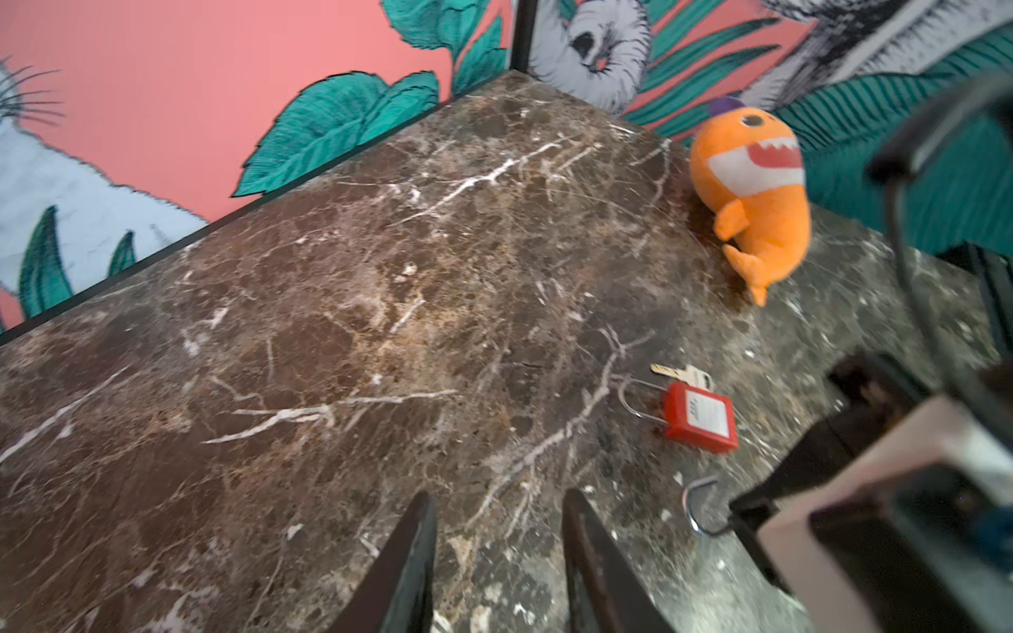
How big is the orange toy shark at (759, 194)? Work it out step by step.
True size ≈ 21.7 cm
Endpoints: (717, 99), (793, 269)
Apparent size = √((793 - 717)² + (269 - 99)²) = 186 px
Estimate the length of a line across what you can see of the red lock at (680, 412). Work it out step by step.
True size ≈ 4.2 cm
Endpoints: (672, 438), (689, 385)
Apparent size = √((689 - 672)² + (438 - 385)²) = 56 px
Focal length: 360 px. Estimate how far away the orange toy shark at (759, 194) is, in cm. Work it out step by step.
Distance from the camera = focal length · true size / apparent size = 360 · 21.7 / 186 = 42.0 cm
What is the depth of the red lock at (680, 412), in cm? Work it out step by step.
Distance from the camera = focal length · true size / apparent size = 360 · 4.2 / 56 = 27.0 cm
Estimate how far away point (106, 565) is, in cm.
19.7
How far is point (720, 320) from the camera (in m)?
0.355
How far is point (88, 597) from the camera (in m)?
0.189
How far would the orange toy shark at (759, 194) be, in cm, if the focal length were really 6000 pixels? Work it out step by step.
Distance from the camera = focal length · true size / apparent size = 6000 · 21.7 / 186 = 700.0 cm
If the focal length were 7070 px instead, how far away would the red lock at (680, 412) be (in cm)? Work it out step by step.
Distance from the camera = focal length · true size / apparent size = 7070 · 4.2 / 56 = 530.2 cm
